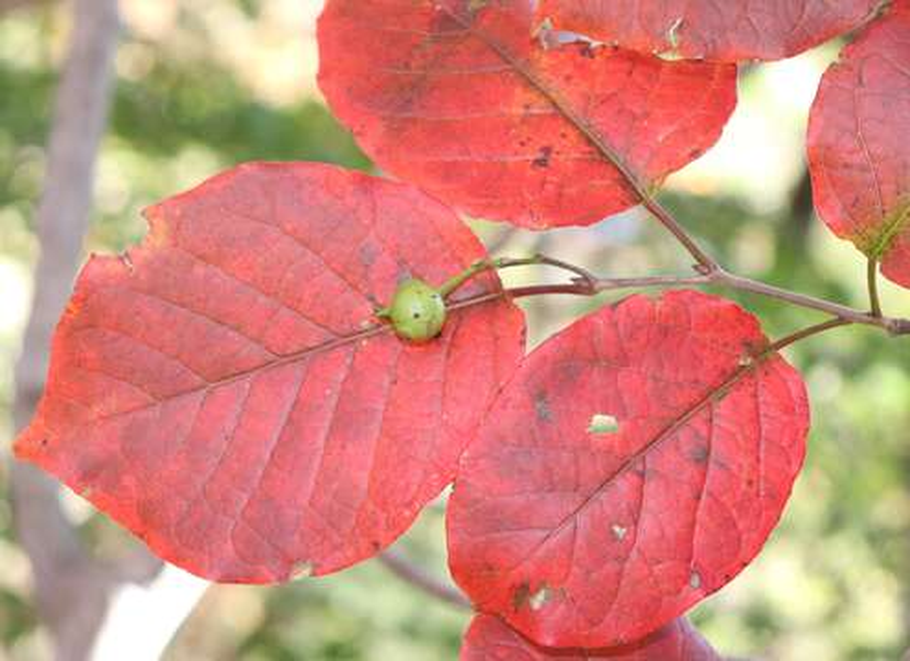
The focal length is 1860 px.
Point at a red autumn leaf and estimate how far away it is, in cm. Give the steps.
Pixel: (271, 373)
Edge pixels: (54, 472), (495, 278)
Apparent span = √((495 − 54)² + (472 − 278)²) = 482 px
Real span ≈ 7.9 cm
Depth = focal length × real span / apparent span = 1860 × 7.9 / 482 = 30.5 cm
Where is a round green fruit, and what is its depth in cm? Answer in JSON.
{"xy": [416, 311], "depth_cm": 29.4}
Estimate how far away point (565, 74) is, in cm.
30.8
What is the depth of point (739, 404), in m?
0.304
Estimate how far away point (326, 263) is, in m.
0.305
